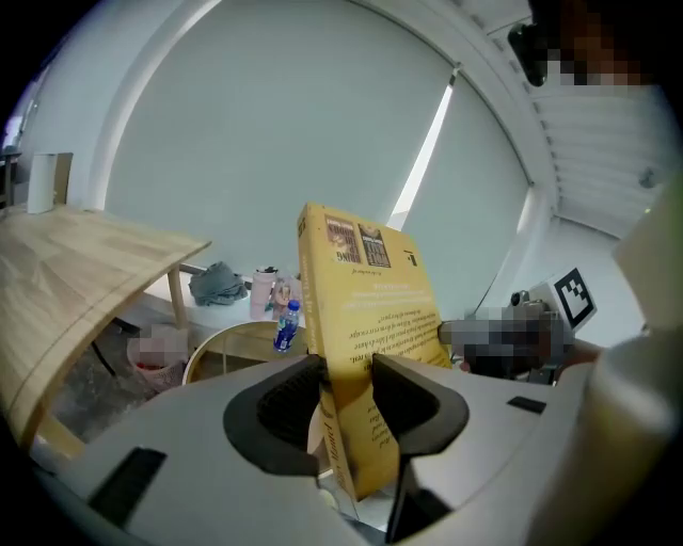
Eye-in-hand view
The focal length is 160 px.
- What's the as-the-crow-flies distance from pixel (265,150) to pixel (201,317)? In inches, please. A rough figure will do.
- 33 in
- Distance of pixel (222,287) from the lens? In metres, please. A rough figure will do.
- 0.67 m
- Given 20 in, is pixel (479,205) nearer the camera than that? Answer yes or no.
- no
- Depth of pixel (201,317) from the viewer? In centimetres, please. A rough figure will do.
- 61 cm
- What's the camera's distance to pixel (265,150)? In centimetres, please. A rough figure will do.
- 61 cm
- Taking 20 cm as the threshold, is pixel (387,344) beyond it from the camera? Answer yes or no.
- no
